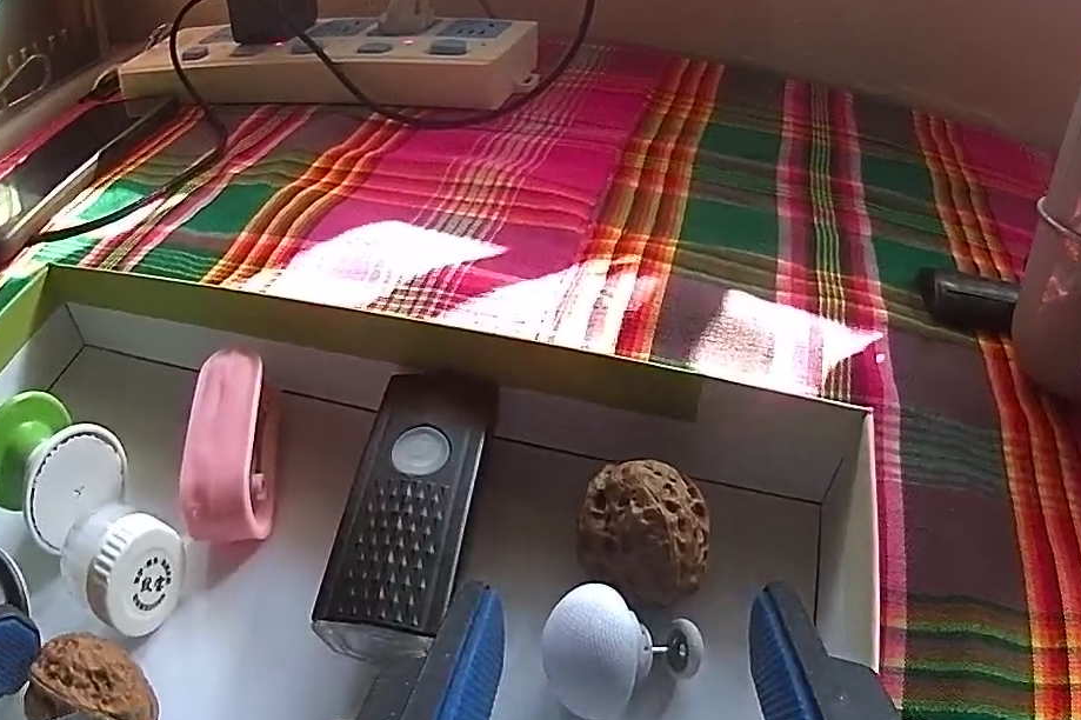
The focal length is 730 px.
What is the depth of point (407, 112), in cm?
31.9
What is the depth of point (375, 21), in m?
0.353
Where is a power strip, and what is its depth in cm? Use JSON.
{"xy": [464, 64], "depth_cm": 30.6}
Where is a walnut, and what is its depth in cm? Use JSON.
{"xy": [647, 515], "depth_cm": 13.8}
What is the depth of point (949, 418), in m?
0.205
